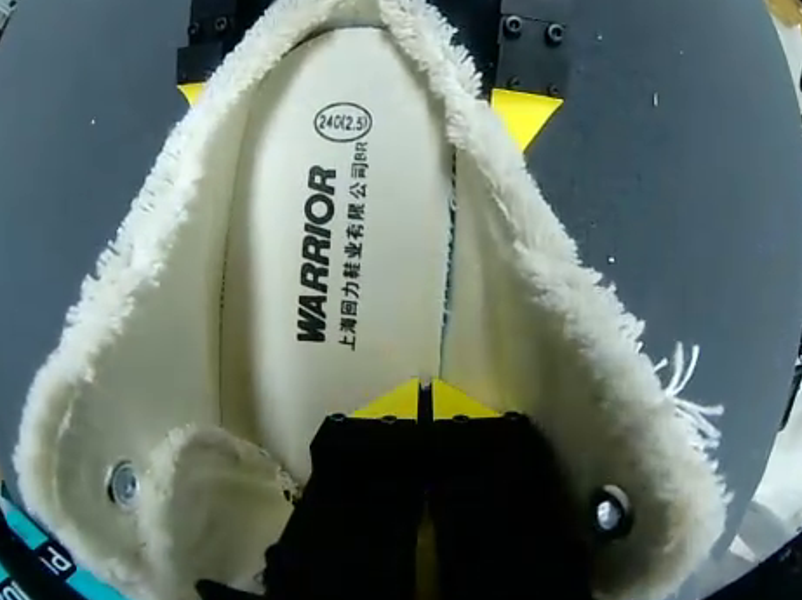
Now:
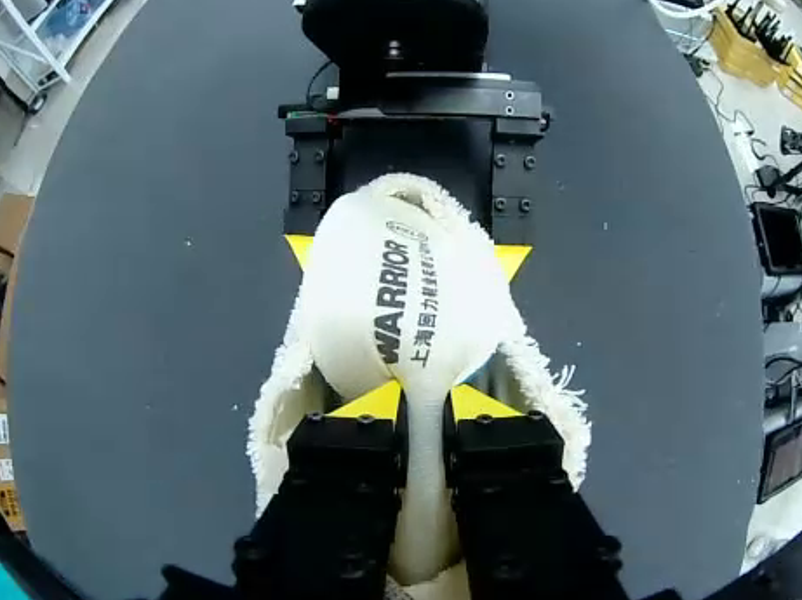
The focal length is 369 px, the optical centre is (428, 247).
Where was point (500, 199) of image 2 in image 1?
[513, 18]
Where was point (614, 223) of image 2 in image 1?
[668, 103]
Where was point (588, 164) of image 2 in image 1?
[634, 20]
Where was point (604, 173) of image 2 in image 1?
[655, 35]
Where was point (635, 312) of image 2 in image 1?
[688, 232]
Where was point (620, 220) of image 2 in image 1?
[675, 100]
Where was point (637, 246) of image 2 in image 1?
[695, 140]
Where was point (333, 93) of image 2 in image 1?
out of view
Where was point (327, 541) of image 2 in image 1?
on the gripper
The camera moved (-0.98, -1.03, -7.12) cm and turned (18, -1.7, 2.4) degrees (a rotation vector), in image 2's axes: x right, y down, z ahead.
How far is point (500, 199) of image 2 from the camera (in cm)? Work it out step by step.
Same point in image 1: (513, 18)
Lens distortion: too large to triangulate
Estimated depth ≈ 16.7 cm
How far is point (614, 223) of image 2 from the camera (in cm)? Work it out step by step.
Same point in image 1: (668, 103)
Lens distortion: too large to triangulate
Estimated depth ≈ 20.7 cm
